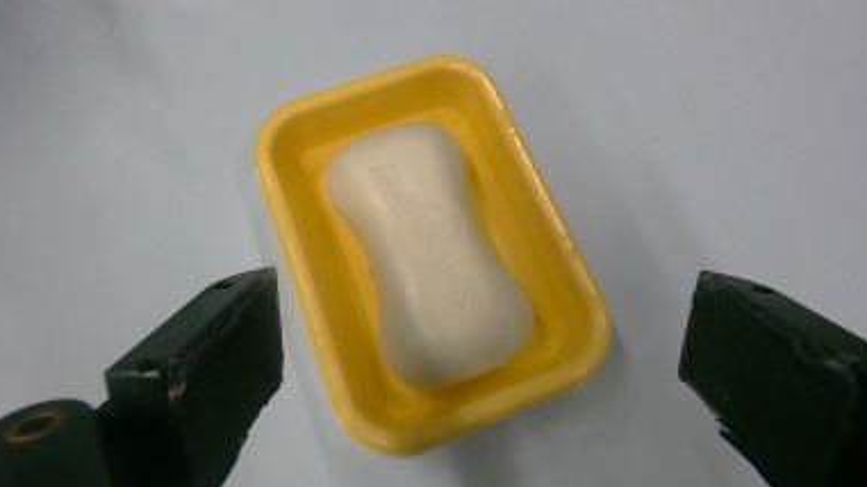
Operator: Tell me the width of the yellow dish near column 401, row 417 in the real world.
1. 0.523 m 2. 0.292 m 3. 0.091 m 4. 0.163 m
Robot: 3.
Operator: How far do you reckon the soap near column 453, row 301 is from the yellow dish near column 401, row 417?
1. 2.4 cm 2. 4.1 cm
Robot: 2.
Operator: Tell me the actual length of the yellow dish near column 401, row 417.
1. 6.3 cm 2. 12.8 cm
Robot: 2.
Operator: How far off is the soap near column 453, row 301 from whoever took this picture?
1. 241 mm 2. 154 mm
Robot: 2.
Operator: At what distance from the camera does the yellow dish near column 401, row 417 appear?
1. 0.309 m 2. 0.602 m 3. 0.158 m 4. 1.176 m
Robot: 3.
